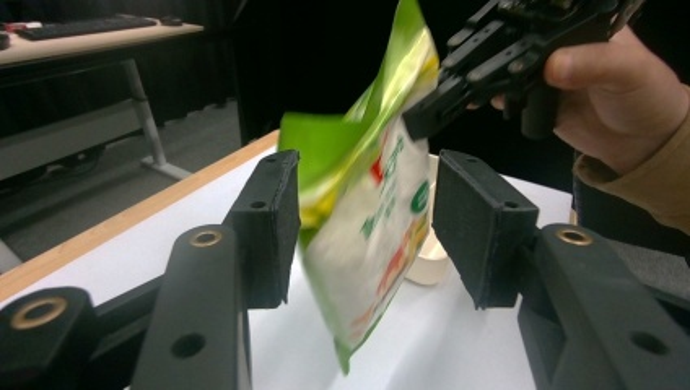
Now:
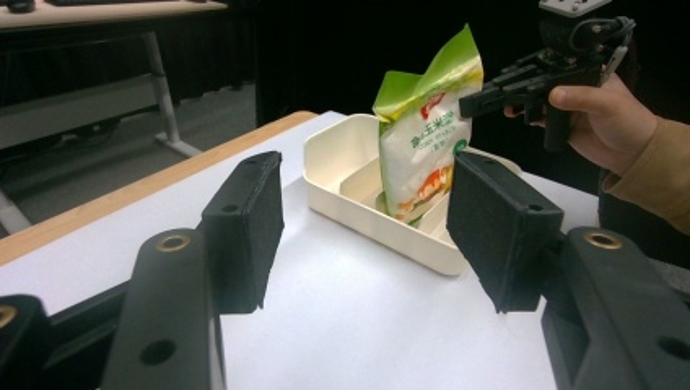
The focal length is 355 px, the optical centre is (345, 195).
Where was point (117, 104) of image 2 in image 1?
[101, 132]
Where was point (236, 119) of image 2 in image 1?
[222, 137]
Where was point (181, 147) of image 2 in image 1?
[168, 169]
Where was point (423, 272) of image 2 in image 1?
[404, 280]
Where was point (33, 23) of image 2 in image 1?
[9, 61]
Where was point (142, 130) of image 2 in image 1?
[128, 155]
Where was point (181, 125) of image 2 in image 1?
[167, 148]
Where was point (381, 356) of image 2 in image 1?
[365, 367]
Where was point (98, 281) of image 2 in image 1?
hidden
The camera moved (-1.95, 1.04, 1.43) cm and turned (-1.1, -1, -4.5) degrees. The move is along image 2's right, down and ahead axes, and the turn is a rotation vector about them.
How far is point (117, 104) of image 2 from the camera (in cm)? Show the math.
Same point in image 1: (101, 132)
Lens distortion: small
With the camera's turn undone = (101, 132) rotated by (1.1, 1, 4.5) degrees = (115, 107)
Disparity in y = 107 - 104 = 3 px, too small to triangulate
Depth by eye ≈ 164.4 cm
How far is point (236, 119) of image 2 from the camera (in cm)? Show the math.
Same point in image 1: (222, 137)
Lens distortion: small
With the camera's turn undone = (222, 137) rotated by (1.1, 1, 4.5) degrees = (234, 121)
Disparity in x = 234 - 236 = -2 px, too small to triangulate
Depth by eye ≈ 231.7 cm
